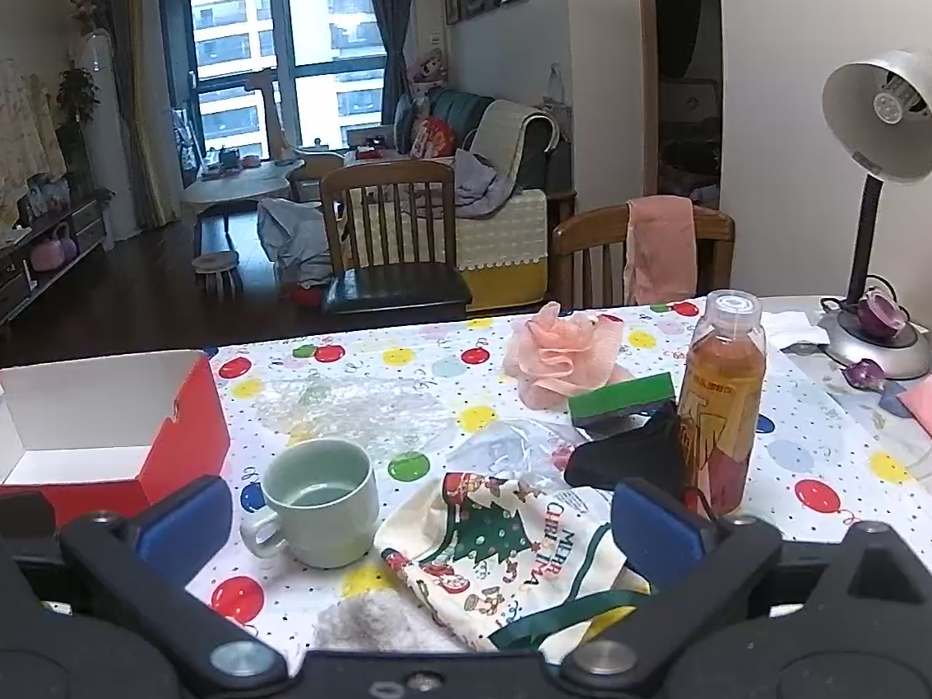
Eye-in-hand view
Question: To slide the green sponge away from the centre of the photo, which side of it should you push on, right or left?
Answer: left

Question: Suppose the image is cut down the middle and the two halves trade places. Would the green sponge then sit in the left-hand half?
Answer: yes

